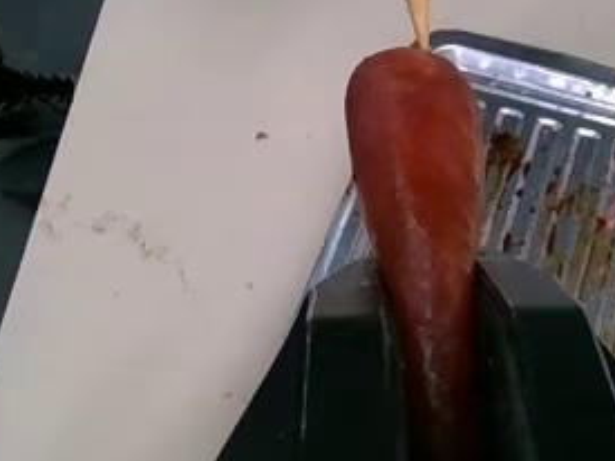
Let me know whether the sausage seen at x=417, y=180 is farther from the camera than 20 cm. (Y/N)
N
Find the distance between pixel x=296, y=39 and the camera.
30.8 cm
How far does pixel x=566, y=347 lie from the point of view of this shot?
7.1 cm
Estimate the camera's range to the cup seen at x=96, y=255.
Not visible
